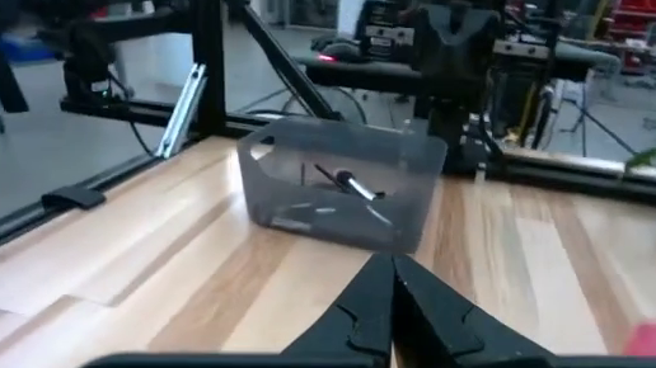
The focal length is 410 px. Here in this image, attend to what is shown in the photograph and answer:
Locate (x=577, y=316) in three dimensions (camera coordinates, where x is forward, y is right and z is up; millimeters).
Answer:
(320, 204, -109)

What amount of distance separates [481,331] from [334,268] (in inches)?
12.11

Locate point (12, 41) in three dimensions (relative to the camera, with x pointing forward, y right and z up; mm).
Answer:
(616, -445, 201)

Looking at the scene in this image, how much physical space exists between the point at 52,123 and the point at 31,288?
3.42 metres

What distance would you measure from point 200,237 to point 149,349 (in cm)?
14.0

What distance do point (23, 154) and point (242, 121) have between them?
2565 mm

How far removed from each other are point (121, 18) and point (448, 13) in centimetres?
59.7

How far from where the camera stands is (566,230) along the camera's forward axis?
454mm

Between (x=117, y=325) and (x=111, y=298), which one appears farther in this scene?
(x=111, y=298)

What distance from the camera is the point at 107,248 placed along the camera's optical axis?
1.236 feet

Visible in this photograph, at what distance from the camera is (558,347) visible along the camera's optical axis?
28.9 cm

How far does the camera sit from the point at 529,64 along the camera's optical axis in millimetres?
386

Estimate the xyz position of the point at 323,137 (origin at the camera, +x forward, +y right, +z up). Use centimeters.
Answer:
(51.7, -0.5, 5.7)

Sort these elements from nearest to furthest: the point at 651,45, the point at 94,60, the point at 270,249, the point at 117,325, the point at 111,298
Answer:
the point at 117,325
the point at 111,298
the point at 270,249
the point at 94,60
the point at 651,45

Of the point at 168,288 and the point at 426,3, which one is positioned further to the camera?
the point at 426,3

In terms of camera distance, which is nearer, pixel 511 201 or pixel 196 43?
pixel 511 201

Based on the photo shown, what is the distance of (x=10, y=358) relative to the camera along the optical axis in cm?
26.2

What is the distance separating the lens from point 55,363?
10.21 inches

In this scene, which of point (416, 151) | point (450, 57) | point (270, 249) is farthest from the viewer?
point (416, 151)

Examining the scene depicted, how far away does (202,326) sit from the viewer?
11.55 inches

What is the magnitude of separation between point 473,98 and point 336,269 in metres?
0.31

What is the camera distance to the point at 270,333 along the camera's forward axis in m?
0.29

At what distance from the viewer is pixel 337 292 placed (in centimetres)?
33.6
